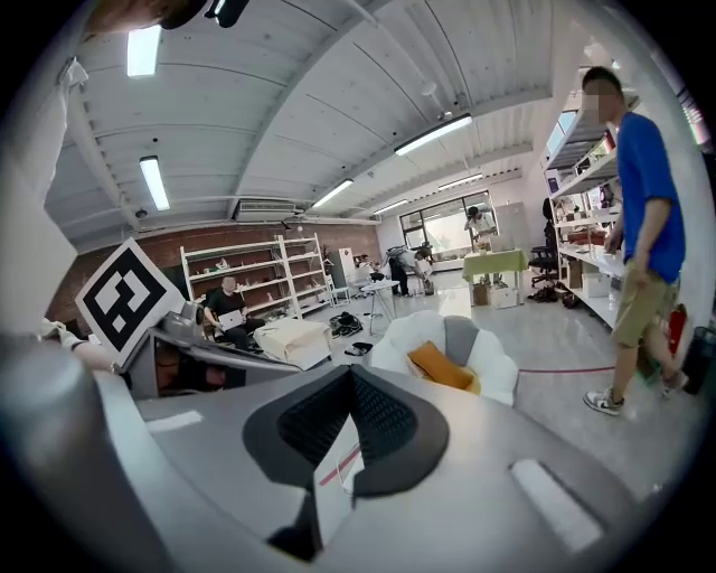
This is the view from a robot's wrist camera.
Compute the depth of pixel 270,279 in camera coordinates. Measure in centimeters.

In this image, the depth of pixel 270,279 is roughly 383.9 centimeters.

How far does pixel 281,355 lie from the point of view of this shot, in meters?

Measured from the camera, pixel 281,355 is 1.523 meters away.

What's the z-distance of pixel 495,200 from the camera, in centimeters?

From the lens, pixel 495,200 is about 413.2 centimeters away.

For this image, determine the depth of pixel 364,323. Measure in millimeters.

The distance from the camera to pixel 364,323 is 2689 millimeters.

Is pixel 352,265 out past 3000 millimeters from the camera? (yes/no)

yes

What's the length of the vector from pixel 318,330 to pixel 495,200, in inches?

In the real scene, pixel 318,330 and pixel 495,200 are separated by 245.3 inches, point to point.

